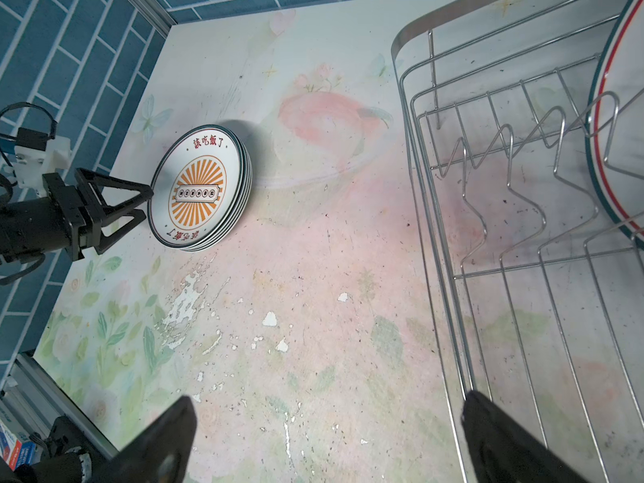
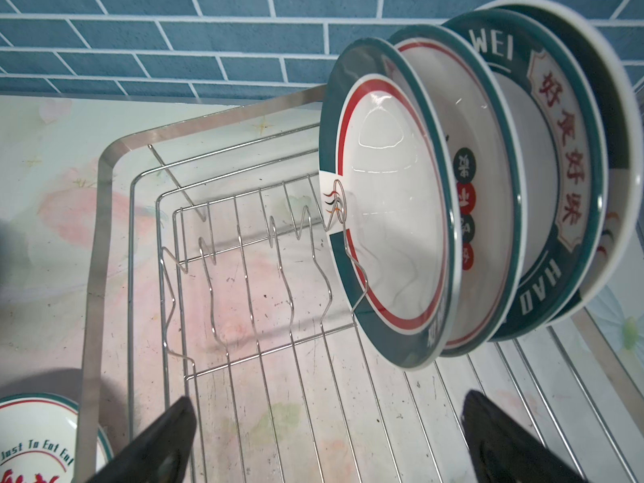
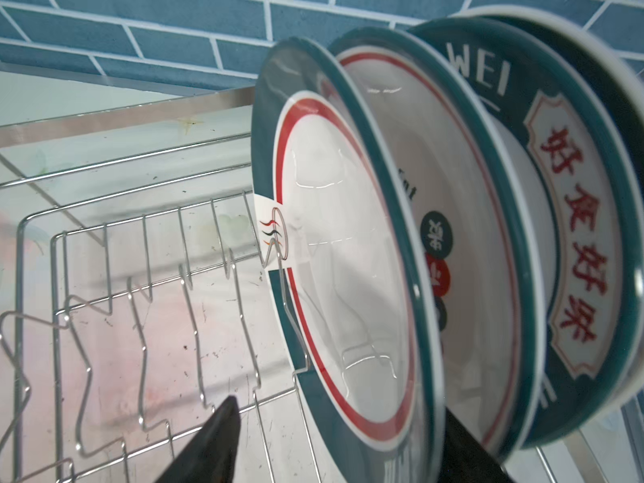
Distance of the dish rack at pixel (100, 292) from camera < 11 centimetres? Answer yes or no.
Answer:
no
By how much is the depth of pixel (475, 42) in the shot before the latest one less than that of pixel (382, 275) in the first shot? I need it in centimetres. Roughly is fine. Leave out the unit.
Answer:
14
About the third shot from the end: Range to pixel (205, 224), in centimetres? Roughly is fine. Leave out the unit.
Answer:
38
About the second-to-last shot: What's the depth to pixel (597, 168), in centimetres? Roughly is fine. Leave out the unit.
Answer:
11
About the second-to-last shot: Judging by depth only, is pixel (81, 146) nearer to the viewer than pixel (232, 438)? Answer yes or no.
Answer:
no
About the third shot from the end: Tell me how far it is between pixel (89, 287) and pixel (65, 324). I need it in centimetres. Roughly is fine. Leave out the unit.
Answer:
8
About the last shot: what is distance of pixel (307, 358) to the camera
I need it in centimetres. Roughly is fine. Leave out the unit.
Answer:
20
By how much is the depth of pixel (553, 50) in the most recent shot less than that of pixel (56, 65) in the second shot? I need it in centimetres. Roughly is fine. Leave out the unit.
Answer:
35
